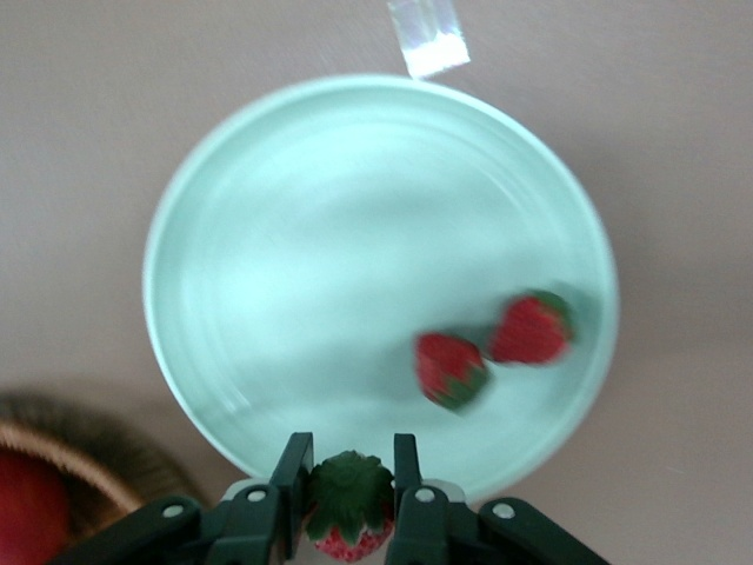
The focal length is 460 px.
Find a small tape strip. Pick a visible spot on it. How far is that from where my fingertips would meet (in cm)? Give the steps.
Where the fingertips would meet: pixel (351, 460), depth ≈ 16.4 cm
Small tape strip: pixel (430, 35), depth ≈ 18.2 cm
Forward = object depth - fingertip depth = 18.2 - 16.4 = 1.8 cm
Right of the fingertips ≈ 3.0 cm
Down from the fingertips ≈ -16.3 cm
Distance = √(forward² + right² + down²) = √(1.8² + 3.0² + (-16.3)²) = 16.7 cm
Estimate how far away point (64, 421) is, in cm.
25.1
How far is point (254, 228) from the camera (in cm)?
20.4
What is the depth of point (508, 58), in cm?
18.3
